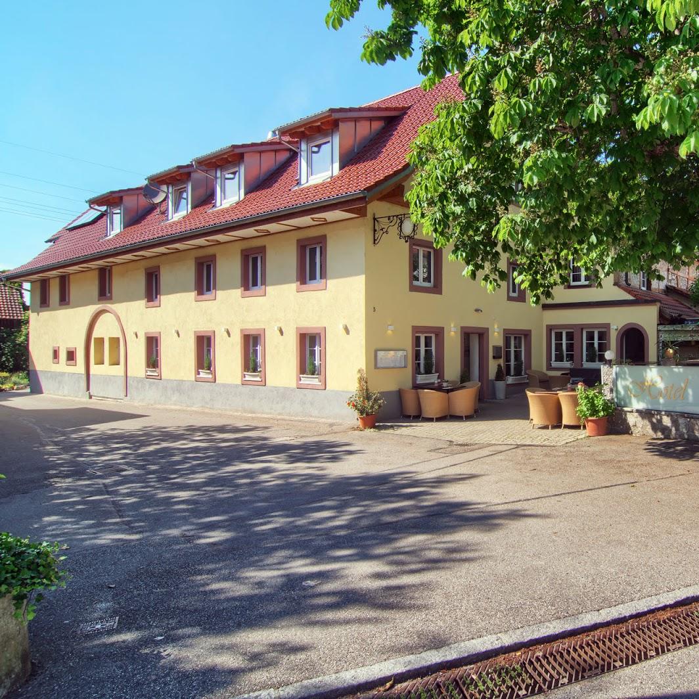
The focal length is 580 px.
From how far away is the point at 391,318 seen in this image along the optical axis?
14531mm

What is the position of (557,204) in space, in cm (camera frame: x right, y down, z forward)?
(257, -179, 713)

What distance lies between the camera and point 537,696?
315 cm

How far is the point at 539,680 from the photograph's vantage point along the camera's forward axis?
3.29m

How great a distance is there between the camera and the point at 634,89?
6.36 meters

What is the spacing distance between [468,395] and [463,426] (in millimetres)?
1311

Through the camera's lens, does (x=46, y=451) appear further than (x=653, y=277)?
Yes

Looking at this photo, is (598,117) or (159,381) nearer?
(598,117)

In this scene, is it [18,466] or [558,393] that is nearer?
[18,466]

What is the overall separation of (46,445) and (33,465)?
2.38m

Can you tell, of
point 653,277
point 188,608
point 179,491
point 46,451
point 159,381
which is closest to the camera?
point 188,608

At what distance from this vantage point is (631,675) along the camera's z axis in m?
3.32

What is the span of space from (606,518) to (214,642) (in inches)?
169

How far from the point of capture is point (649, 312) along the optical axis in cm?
2075

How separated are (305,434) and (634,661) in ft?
31.2

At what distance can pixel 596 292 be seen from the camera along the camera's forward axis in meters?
21.9

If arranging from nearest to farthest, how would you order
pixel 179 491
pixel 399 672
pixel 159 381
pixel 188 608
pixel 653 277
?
pixel 399 672 → pixel 188 608 → pixel 179 491 → pixel 653 277 → pixel 159 381

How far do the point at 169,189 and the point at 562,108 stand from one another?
53.7 ft

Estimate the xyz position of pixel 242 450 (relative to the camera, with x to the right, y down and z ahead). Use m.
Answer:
(-2.02, 1.90, 10.84)

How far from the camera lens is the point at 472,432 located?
1243cm

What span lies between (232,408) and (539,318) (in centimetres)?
1225

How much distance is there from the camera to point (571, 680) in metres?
3.29

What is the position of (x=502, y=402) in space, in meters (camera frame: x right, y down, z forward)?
(4.75, 1.65, 17.92)
